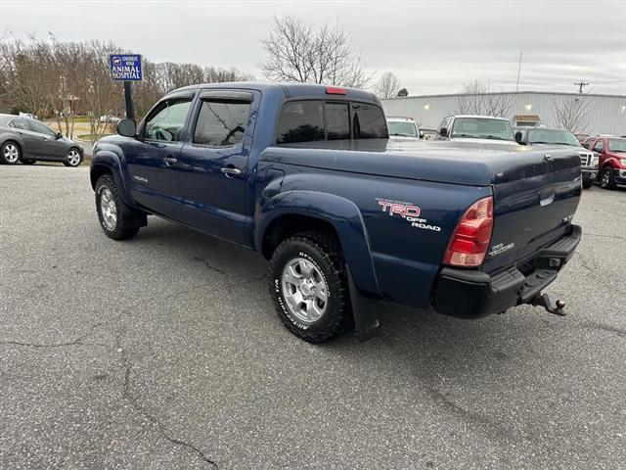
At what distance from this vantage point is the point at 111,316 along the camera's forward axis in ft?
12.3

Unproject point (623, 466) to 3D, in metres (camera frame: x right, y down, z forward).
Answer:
(1.54, 1.15, 2.27)

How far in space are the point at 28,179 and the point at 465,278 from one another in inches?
430

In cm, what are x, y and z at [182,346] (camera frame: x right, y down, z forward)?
(-95, 81, 332)

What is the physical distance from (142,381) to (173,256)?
2589 millimetres

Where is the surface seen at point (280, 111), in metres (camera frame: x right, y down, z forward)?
(-0.26, -0.99, 3.68)

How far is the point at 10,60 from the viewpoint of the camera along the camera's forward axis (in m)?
21.9

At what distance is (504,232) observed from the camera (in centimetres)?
258

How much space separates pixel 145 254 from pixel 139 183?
0.84 meters

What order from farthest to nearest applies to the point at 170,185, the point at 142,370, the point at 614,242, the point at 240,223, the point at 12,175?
the point at 12,175
the point at 614,242
the point at 170,185
the point at 240,223
the point at 142,370

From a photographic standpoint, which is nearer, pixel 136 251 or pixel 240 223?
pixel 240 223

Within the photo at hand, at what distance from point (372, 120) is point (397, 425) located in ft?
10.4

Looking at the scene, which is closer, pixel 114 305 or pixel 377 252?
pixel 377 252

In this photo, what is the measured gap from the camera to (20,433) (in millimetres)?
2387

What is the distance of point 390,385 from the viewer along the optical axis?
2.92m

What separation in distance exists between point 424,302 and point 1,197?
28.4ft

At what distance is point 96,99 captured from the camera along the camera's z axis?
24.1 metres

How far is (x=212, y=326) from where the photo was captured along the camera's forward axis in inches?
143

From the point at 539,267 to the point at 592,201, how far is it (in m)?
9.55

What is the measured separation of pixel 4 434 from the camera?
2.38 meters

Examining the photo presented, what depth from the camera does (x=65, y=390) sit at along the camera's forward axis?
9.05 feet

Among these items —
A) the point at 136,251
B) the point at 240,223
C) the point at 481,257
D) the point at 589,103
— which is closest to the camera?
the point at 481,257
